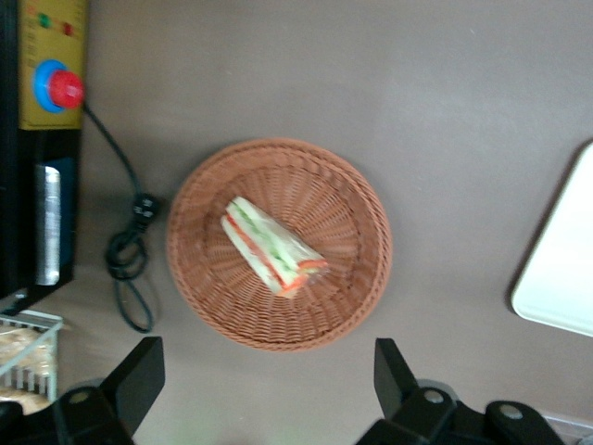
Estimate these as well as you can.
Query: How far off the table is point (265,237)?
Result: 8.9 centimeters
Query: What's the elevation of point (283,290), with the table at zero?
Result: 13.5 centimeters
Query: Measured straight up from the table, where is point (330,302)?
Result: 1.7 centimeters
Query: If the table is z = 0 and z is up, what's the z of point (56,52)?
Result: 6.0 centimeters
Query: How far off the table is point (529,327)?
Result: 0.0 centimeters
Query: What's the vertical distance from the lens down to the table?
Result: 50.1 centimeters
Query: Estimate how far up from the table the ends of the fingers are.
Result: 35.9 centimeters
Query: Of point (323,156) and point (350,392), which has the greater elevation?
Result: Point (323,156)
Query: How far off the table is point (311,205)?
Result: 1.6 centimeters
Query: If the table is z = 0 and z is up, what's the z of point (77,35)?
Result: 2.3 centimeters
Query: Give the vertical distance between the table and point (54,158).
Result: 5.3 centimeters
